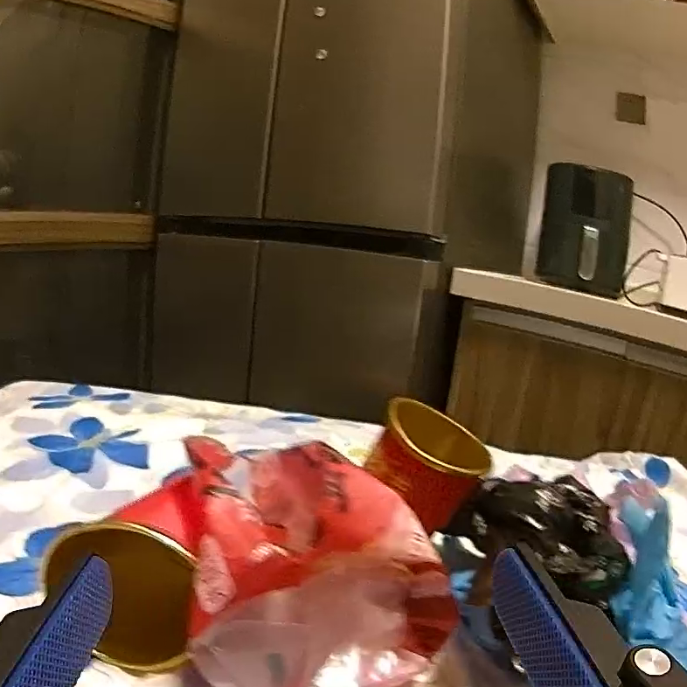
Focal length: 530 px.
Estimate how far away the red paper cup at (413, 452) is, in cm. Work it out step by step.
Actual size ≈ 4.9 cm
Edges: (384, 427), (466, 497)
Size in pixels = √((466 - 384)² + (497 - 427)²) = 108 px
Distance = focal length × actual size / size in pixels = 530 × 4.9 / 108 = 24.0 cm
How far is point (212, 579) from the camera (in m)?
0.160
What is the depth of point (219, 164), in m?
1.063
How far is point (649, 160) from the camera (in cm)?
108.8
